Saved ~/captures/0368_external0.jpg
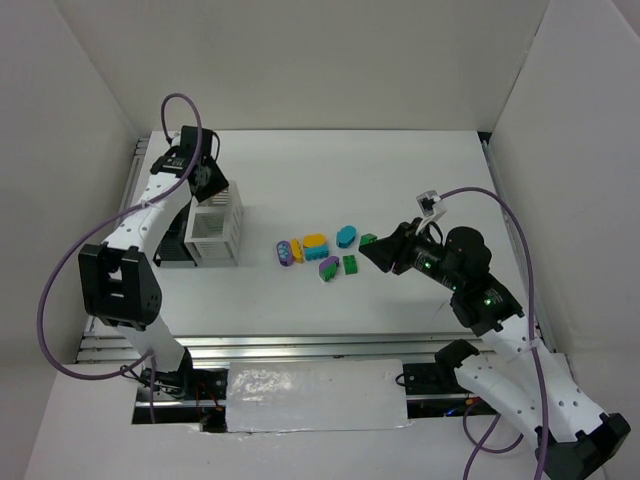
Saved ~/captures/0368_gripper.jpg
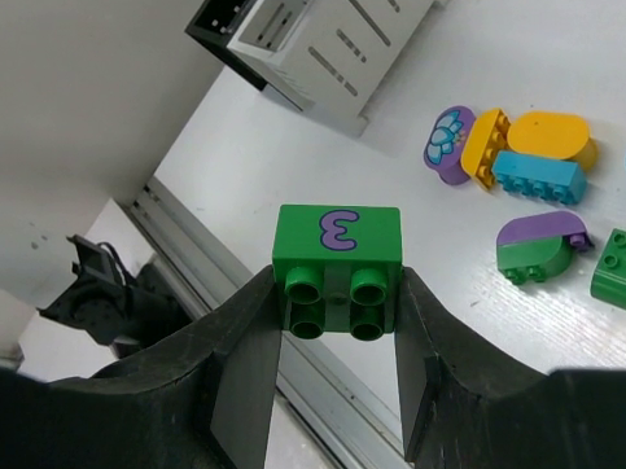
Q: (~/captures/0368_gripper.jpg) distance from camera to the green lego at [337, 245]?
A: I'd say 12.7 centimetres.
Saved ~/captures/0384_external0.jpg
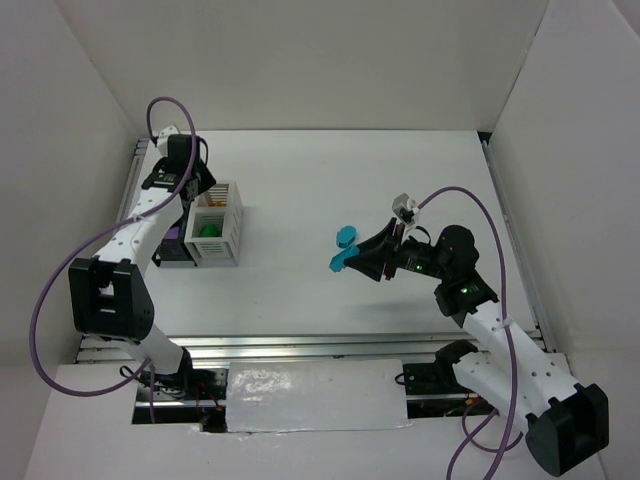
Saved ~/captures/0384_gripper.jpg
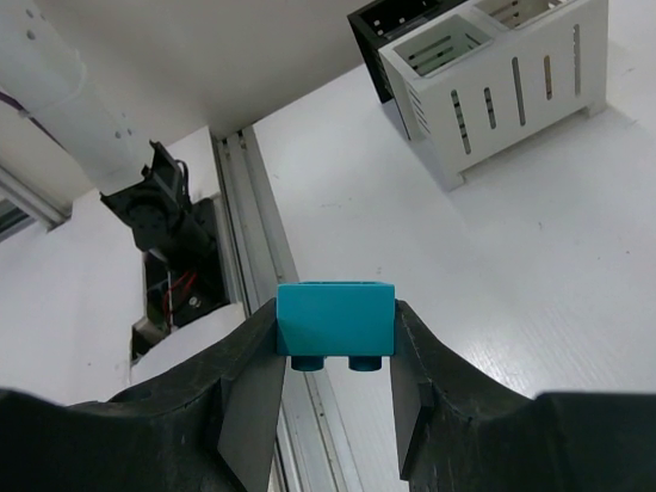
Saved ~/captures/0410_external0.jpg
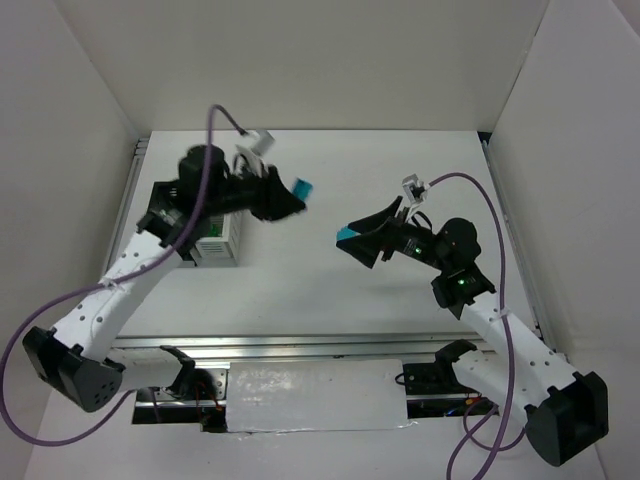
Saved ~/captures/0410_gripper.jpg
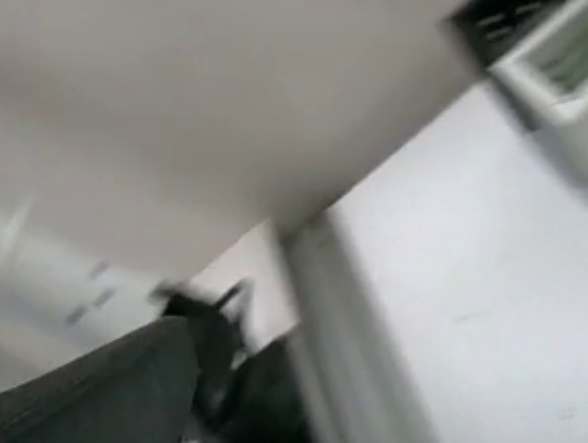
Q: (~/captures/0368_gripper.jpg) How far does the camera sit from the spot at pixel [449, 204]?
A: The depth is 44.0 centimetres.
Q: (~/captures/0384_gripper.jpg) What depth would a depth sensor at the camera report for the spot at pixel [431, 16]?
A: 47.9 centimetres or so.
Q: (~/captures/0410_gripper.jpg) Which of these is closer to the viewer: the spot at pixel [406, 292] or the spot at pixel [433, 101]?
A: The spot at pixel [406, 292] is closer to the camera.
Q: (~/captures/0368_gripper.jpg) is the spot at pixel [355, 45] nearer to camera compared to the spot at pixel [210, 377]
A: no
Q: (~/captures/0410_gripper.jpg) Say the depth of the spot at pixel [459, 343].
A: I'd say 56.7 centimetres.
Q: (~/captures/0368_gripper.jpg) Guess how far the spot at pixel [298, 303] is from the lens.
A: Depth: 13.5 centimetres.
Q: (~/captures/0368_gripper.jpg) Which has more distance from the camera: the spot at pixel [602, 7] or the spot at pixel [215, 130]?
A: The spot at pixel [215, 130] is more distant.
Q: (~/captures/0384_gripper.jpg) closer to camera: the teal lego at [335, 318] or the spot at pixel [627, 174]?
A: Looks like the teal lego at [335, 318].
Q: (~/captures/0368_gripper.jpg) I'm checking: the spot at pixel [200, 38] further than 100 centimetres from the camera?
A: no
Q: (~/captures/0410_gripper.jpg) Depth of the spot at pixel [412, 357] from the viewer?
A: The depth is 59.5 centimetres.
